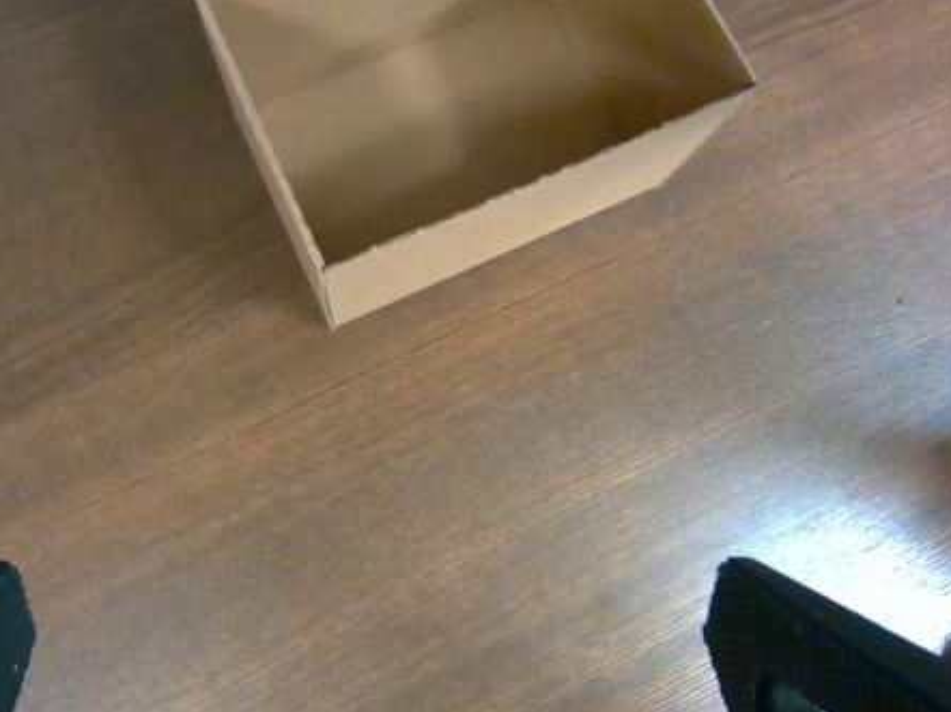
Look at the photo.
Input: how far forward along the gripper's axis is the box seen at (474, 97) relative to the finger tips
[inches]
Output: 13.1 inches
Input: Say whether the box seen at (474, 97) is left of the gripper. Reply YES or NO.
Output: NO
